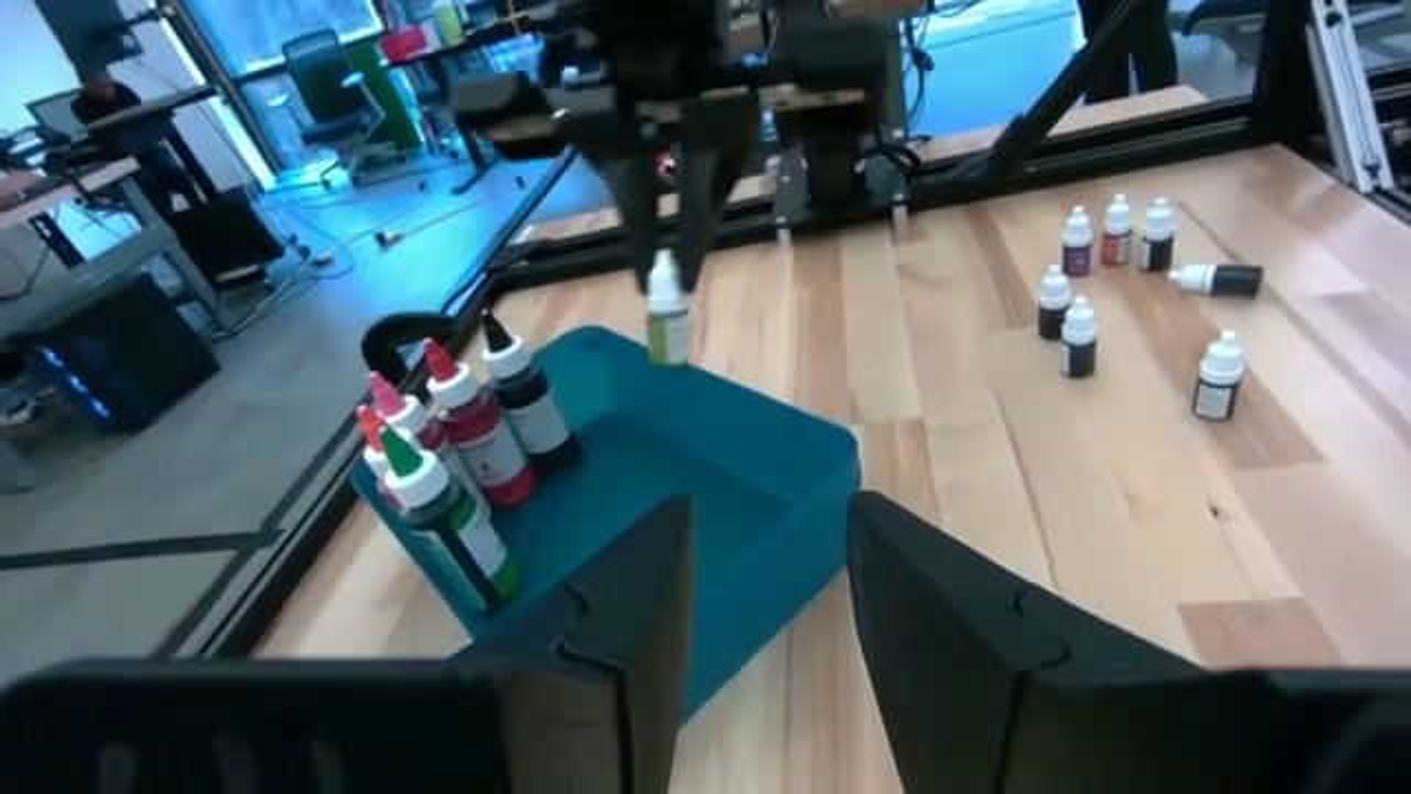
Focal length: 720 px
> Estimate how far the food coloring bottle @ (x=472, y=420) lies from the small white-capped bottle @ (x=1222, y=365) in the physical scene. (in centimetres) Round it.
About 40 centimeters.
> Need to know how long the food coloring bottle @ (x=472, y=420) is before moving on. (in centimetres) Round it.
About 12 centimeters.
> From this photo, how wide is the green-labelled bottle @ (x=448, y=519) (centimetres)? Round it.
About 3 centimeters.
